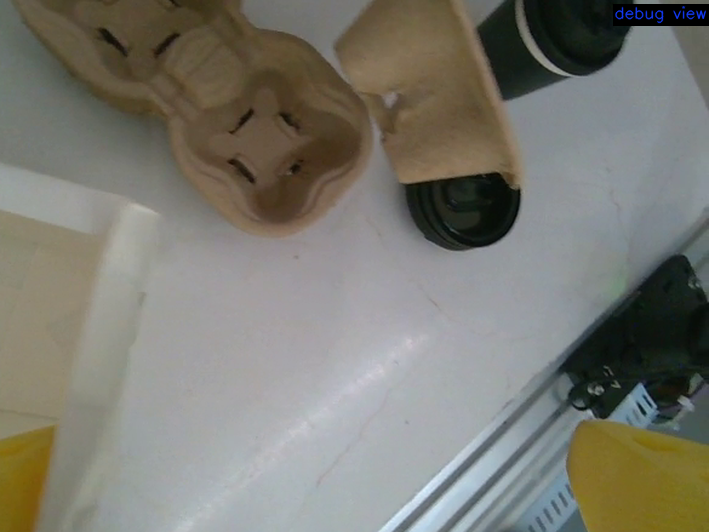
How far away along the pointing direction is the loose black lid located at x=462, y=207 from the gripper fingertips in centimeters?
Along the tool axis, the loose black lid located at x=462, y=207 sits beyond the tool tip by 29.7 cm.
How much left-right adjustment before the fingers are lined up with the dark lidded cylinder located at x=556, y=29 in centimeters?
To be in line with the dark lidded cylinder located at x=556, y=29, the fingertips should slide 15.2 cm to the right.
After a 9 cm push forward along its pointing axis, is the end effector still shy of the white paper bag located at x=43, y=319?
Yes.
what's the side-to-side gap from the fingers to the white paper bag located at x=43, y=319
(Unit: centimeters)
Centering the tool tip on the white paper bag located at x=43, y=319 calls for a sideways translation of 17.9 cm to the left.
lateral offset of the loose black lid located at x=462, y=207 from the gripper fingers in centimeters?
The TCP must translate sideways to align with the loose black lid located at x=462, y=207, by 10.9 cm to the right.
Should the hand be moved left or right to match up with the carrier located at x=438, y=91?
The side of the gripper that the carrier located at x=438, y=91 is on is the right.
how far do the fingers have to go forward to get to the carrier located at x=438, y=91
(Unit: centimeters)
The gripper's remaining advance to be level with the carrier located at x=438, y=91 is 11.0 cm.
